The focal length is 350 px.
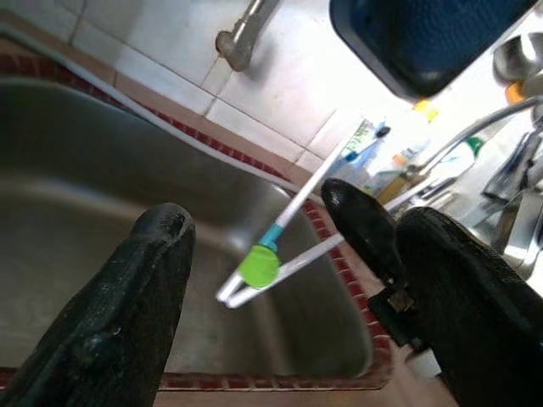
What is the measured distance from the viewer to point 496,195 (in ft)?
1.620

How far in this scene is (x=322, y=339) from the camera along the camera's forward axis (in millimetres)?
406

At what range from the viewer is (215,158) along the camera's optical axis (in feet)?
1.508

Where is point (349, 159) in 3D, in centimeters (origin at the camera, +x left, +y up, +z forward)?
(-12.0, 6.8, 53.1)

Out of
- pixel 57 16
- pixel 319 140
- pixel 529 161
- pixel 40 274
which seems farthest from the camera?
pixel 319 140

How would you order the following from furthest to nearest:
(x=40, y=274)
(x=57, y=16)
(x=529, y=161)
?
(x=529, y=161) > (x=57, y=16) > (x=40, y=274)

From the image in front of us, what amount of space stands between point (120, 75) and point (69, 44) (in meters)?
0.062

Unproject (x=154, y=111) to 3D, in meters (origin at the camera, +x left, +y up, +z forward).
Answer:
(0.145, 0.113, 0.416)

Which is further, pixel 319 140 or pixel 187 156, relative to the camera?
pixel 319 140

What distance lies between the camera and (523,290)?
0.063 m

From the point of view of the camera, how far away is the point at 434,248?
8.3 centimetres

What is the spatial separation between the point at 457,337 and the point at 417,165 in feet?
2.280

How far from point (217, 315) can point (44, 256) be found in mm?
215

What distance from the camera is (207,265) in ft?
1.664

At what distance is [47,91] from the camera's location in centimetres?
33.3

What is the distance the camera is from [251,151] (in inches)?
21.03

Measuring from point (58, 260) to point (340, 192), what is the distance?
1.059ft

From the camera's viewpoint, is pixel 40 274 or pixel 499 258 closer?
pixel 499 258

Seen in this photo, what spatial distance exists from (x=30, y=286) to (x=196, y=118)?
0.290 meters

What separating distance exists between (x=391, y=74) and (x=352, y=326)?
0.386 meters

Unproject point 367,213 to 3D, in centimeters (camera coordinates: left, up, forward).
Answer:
(-5.7, -0.6, 20.1)

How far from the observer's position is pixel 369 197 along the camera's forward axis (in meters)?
0.206

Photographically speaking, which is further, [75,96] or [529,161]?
[529,161]
